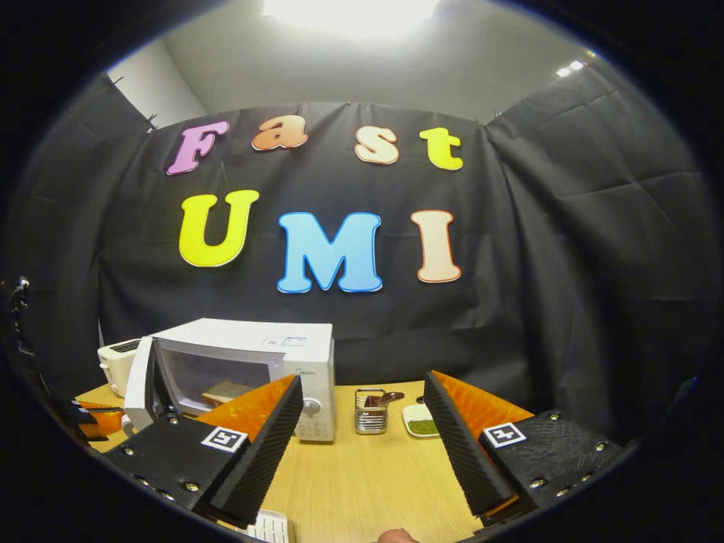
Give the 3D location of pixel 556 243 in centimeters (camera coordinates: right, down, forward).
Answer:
(65.2, -10.9, 61.4)

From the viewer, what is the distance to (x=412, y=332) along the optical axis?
30.20 inches

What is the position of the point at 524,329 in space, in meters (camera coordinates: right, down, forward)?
(0.595, 0.235, 0.719)

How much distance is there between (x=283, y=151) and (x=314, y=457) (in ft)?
3.434

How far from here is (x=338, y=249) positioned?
0.775 meters

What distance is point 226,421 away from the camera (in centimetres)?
7.5

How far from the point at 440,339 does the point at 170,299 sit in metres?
0.977

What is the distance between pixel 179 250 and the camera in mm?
688

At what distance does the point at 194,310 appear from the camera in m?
0.677

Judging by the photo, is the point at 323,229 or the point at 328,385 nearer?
the point at 328,385

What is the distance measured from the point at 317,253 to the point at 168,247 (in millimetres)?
578

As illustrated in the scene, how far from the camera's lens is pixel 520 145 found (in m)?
0.719

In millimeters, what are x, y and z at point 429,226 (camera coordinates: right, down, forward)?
(240, -182, 825)

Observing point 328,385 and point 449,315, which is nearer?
point 328,385

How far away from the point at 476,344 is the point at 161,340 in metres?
0.927

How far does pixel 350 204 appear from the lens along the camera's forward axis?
801 millimetres

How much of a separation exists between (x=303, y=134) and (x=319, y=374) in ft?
3.118

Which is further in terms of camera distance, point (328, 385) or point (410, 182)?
point (410, 182)

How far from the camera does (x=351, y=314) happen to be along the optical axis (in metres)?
0.754

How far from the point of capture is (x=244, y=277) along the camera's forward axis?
0.718 metres

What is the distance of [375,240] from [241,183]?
54.5cm
